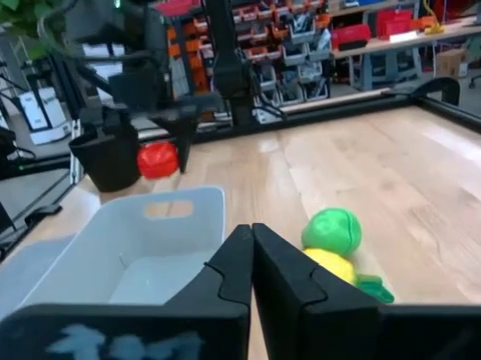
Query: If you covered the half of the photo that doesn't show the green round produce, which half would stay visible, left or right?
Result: right
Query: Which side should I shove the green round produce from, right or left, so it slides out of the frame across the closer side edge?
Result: left
